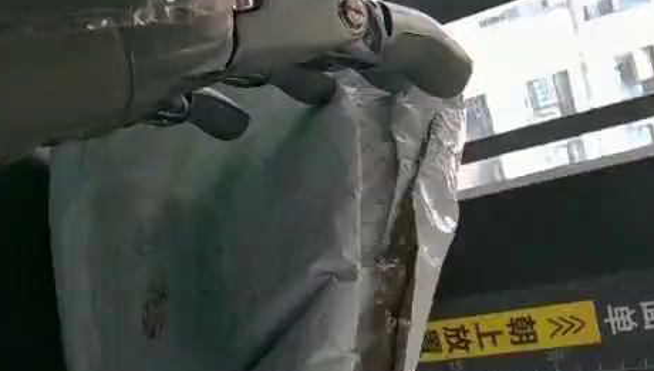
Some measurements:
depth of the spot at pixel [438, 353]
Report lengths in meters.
0.314 metres
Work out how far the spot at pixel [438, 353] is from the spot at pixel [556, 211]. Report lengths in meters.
0.095 metres
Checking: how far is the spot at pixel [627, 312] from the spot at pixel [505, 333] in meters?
0.057 metres
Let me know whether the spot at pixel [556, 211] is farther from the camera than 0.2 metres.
yes
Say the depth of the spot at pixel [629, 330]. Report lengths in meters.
0.278 metres
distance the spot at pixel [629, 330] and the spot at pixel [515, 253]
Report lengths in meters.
0.063 metres
